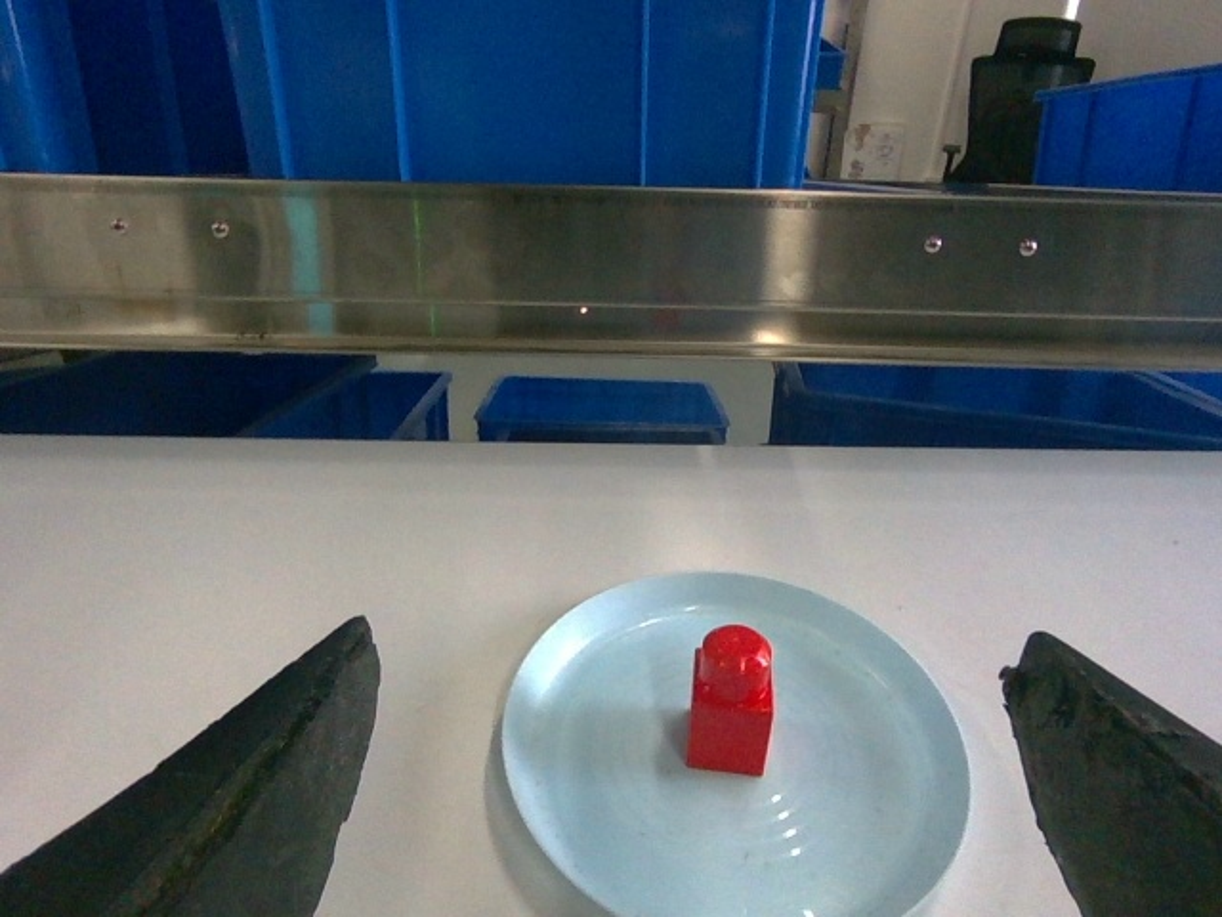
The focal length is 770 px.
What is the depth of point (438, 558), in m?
0.430
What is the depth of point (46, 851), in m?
0.062
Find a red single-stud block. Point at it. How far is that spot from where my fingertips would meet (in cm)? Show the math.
Where the fingertips would meet: at (690, 648), depth ≈ 10.1 cm
Red single-stud block: at (730, 702), depth ≈ 29.1 cm
Ahead = object depth - fingertip depth = 29.1 - 10.1 = 19.0 cm
Right of the fingertips ≈ 3.2 cm
Down from the fingertips ≈ 6.4 cm
Straight-line distance = √(ahead² + right² + down²) = √(19.0² + 3.2² + 6.4²) = 20.3 cm
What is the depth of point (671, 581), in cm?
38.3
